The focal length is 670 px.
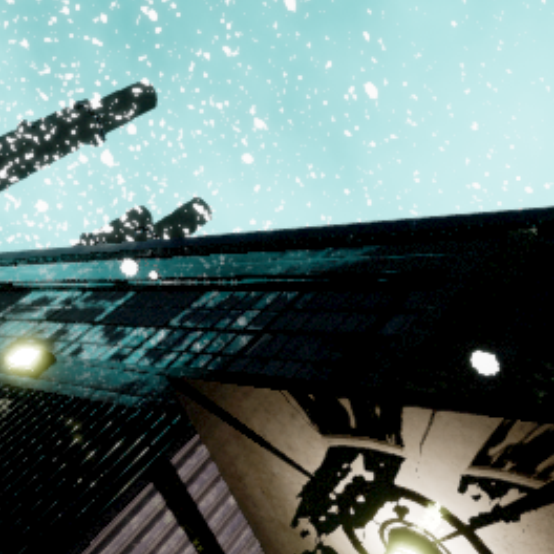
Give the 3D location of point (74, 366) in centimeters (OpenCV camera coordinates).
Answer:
(-195, 86, 671)

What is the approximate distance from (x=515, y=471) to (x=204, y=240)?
18.6 ft

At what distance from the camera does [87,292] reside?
9.15m

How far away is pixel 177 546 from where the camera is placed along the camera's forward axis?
4647 millimetres

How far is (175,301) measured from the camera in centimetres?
763

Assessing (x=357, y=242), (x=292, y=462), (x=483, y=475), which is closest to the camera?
(x=483, y=475)

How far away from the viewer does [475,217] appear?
5.74m

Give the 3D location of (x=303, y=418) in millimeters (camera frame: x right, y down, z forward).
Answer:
(158, 815, 3886)

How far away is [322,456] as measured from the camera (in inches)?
157

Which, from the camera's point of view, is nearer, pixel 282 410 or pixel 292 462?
pixel 282 410

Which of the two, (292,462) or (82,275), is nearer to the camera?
(292,462)

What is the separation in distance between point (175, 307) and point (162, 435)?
8.72ft

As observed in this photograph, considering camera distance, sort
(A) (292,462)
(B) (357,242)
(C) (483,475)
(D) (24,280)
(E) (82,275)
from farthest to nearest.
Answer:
1. (D) (24,280)
2. (E) (82,275)
3. (B) (357,242)
4. (A) (292,462)
5. (C) (483,475)

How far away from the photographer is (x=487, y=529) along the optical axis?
3.42 m

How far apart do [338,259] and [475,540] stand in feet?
11.1

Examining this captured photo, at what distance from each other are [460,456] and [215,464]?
2.18m

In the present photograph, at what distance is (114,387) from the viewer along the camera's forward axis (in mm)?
5953

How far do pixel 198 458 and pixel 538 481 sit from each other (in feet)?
8.23

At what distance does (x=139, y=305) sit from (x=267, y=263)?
1.77m

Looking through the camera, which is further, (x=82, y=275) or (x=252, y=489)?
(x=82, y=275)

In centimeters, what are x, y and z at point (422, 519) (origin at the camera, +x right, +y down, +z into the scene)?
(82, 135, 372)

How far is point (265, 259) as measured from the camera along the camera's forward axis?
726 centimetres

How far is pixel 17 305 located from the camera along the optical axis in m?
9.88
